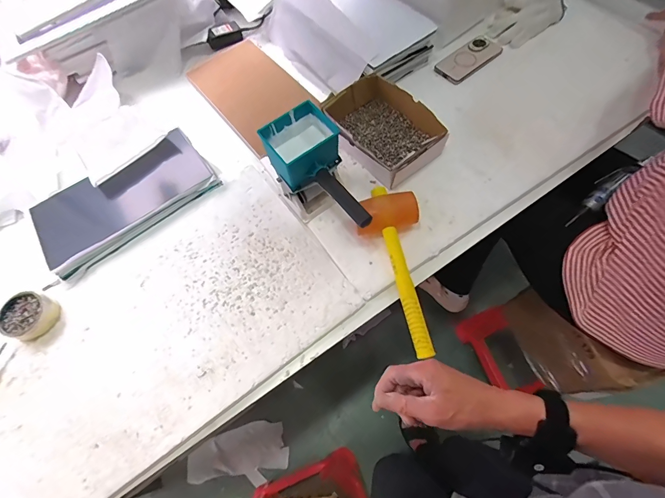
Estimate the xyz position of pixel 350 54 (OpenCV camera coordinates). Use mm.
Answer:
(43, -464, 845)

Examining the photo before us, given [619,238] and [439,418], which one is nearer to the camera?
[439,418]

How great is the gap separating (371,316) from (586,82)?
0.904 m

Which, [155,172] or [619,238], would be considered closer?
[619,238]

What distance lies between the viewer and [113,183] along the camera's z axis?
2.564ft

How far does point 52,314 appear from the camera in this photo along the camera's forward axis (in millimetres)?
675

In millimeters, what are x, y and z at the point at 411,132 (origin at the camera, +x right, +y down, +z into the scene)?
(176, -261, 795)

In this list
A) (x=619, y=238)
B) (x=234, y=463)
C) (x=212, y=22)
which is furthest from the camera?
(x=234, y=463)

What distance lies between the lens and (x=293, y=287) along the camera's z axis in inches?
26.11

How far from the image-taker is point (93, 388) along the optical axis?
605 mm

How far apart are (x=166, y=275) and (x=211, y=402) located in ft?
0.858

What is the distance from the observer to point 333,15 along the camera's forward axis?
0.861 m

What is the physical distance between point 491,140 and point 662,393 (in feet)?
4.579

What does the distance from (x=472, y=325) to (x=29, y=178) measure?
1.372m

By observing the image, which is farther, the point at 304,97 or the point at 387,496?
the point at 304,97

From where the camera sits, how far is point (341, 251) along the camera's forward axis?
0.688 meters

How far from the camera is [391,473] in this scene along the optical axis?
0.789m

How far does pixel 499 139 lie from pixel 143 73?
977mm

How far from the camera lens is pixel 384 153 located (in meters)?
0.773

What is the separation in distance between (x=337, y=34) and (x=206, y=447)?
4.660 ft

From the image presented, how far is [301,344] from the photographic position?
2.024 feet

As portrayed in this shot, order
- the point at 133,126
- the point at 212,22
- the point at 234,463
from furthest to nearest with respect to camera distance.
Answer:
the point at 234,463
the point at 212,22
the point at 133,126

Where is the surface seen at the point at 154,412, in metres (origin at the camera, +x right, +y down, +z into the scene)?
(-0.292, 0.270, 0.583)
